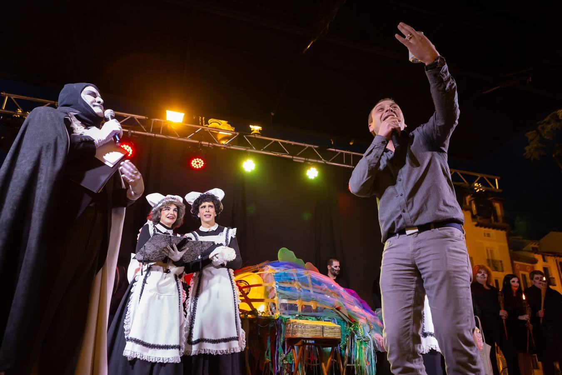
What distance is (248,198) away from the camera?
6879mm

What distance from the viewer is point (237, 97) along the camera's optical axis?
6.75 metres

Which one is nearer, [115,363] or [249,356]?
[115,363]

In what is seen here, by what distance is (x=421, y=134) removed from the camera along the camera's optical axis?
216 cm

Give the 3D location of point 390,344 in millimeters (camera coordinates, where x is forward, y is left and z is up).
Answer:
(1912, -548, -785)

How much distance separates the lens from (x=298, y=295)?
5.18 m

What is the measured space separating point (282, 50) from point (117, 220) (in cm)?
441

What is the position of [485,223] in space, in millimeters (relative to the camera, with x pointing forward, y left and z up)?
(18484, -9874, -1758)

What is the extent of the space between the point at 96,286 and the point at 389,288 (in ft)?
4.76

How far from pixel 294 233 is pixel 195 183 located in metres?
2.01

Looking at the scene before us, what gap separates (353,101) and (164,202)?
164 inches

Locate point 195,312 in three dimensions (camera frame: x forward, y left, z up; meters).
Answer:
(3.67, 0.82, -1.19)

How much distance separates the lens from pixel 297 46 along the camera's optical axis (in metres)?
5.69

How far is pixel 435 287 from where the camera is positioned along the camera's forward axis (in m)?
1.79

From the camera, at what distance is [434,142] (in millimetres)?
2131

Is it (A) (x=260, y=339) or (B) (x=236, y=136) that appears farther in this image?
(B) (x=236, y=136)

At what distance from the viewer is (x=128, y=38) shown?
5543 mm

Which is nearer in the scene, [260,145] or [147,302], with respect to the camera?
[147,302]

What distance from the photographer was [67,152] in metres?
1.67

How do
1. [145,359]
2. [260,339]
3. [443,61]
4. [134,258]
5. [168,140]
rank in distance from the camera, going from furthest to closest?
[168,140] > [260,339] > [134,258] > [145,359] > [443,61]

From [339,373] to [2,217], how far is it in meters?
5.17

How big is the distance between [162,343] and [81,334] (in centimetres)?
167

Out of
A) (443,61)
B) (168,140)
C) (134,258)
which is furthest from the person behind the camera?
(168,140)
